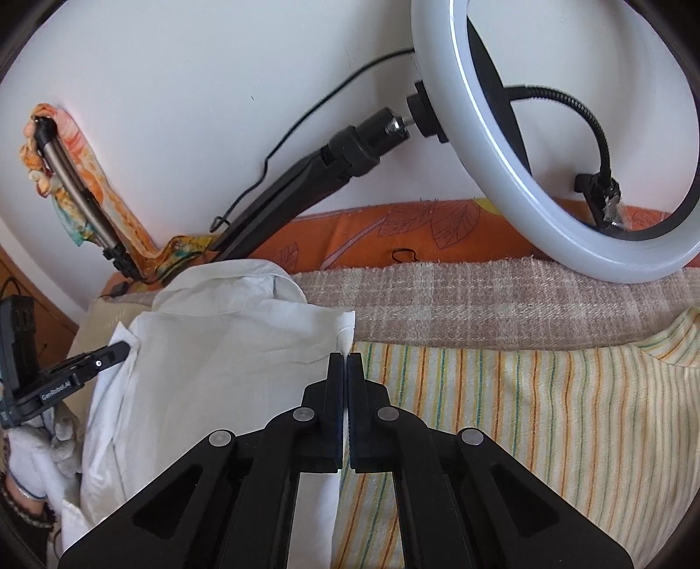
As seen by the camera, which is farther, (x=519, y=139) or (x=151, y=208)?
(x=151, y=208)

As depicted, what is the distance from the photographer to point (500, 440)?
79 mm

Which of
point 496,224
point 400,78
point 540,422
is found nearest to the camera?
point 540,422

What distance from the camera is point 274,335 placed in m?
0.146

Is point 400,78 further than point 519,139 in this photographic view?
Yes

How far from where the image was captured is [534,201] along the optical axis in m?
0.103

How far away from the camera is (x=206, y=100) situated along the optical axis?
0.487 feet

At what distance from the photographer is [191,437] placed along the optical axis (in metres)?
0.121

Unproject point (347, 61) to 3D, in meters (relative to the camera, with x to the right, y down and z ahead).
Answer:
(0.000, -0.140, 0.120)

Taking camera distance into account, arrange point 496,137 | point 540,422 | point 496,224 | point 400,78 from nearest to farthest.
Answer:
1. point 540,422
2. point 496,137
3. point 400,78
4. point 496,224

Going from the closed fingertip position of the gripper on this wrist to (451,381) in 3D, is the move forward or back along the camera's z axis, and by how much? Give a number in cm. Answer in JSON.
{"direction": "back", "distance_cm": 2.7}

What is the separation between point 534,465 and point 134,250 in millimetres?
409

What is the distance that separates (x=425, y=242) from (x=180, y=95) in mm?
226

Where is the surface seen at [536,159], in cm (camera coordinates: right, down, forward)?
(12.3, -8.4, 12.6)

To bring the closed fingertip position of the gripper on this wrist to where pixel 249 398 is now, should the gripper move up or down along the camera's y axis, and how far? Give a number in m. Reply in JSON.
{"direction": "down", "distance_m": 0.021}

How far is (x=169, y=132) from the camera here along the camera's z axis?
170mm

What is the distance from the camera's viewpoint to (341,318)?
135 mm

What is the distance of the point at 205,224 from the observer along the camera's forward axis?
260 millimetres

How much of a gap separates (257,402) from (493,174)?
0.164 meters

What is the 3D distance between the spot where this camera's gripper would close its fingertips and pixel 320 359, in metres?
0.014

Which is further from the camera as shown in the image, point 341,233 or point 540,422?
point 341,233

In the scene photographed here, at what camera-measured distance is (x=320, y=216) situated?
0.221 meters

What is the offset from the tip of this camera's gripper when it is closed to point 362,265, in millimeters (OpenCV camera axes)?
(9, -52, 39)

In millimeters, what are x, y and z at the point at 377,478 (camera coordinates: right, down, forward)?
(12, 74, 86)

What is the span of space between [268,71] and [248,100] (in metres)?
0.028

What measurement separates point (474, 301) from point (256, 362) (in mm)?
121

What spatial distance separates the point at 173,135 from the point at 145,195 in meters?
0.104
